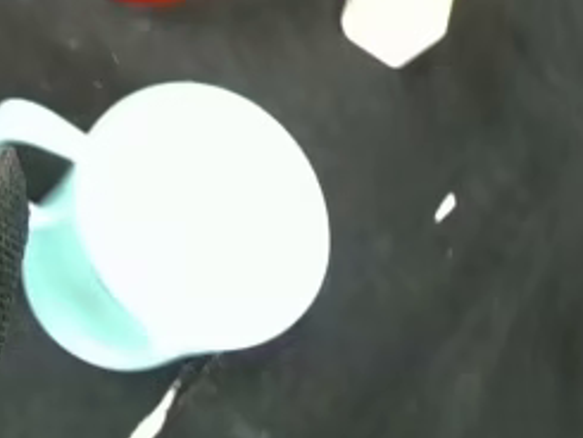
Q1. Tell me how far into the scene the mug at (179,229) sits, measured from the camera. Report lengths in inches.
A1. 8.4 in.

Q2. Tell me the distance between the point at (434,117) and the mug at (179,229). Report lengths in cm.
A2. 24.0 cm.

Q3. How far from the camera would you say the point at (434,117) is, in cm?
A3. 42.1 cm.

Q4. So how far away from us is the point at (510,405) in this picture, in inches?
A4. 15.4 in.

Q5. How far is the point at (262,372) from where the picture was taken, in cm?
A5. 32.1 cm.

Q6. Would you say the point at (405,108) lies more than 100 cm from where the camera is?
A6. No.

